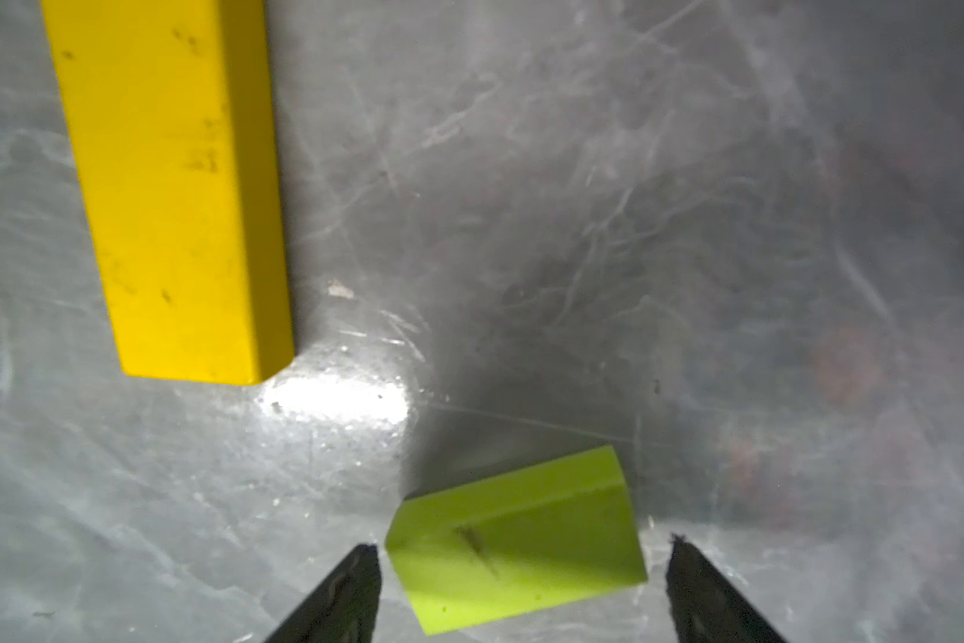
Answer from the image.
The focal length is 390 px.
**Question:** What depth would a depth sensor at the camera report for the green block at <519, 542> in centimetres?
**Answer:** 9.4 centimeters

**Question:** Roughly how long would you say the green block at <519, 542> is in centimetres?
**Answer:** 5.8 centimeters

